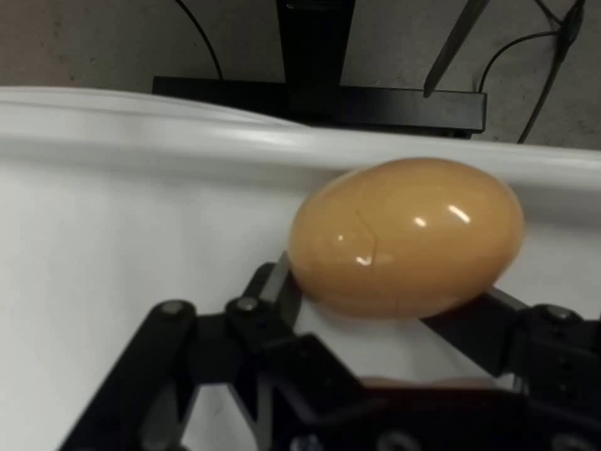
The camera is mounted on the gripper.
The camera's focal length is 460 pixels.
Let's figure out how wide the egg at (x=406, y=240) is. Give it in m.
around 0.046 m
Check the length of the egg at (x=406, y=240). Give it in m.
around 0.065 m
